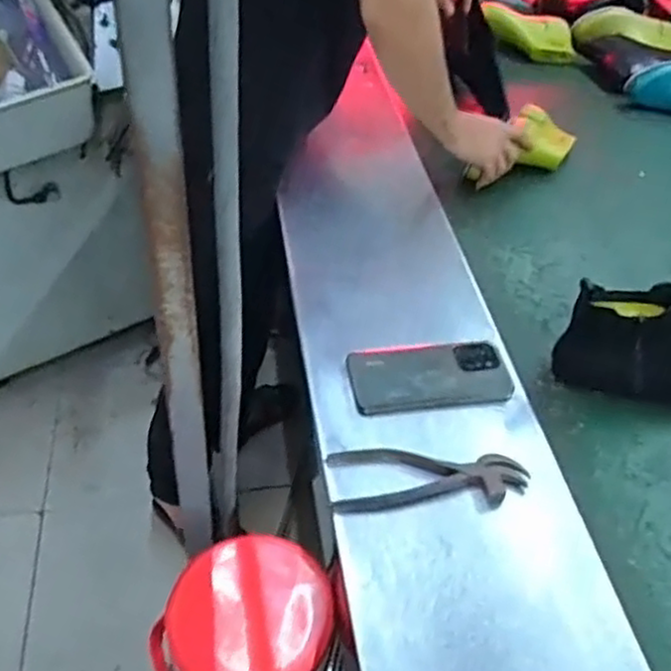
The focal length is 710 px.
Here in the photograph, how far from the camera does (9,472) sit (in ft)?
5.413

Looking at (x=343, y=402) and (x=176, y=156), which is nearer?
(x=176, y=156)

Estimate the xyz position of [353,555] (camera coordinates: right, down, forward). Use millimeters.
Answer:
(16, 194, 626)

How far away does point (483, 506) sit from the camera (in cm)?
67.2

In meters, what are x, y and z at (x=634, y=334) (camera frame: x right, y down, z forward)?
(0.313, -0.002, 0.744)

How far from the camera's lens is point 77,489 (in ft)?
4.930

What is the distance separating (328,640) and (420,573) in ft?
0.320

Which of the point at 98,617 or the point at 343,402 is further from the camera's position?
the point at 98,617

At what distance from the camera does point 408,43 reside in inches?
33.19

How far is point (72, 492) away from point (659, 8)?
5.460 feet

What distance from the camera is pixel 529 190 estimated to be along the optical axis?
3.677ft

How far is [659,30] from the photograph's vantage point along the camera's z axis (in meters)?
1.441

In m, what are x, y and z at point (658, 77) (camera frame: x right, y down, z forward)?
(0.575, -0.458, 1.265)

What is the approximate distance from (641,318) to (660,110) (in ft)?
2.435

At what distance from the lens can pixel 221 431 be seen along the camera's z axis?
26.11 inches

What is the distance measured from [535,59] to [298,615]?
1.216 m

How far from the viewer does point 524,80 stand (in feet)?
4.624

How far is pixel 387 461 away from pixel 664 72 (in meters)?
0.980

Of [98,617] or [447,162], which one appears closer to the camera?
[447,162]

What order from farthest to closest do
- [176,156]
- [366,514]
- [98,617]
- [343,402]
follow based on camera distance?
1. [98,617]
2. [343,402]
3. [366,514]
4. [176,156]

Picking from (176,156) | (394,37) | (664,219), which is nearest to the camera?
(176,156)

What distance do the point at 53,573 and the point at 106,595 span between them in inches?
4.88

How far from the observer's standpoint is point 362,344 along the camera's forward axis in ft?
2.639
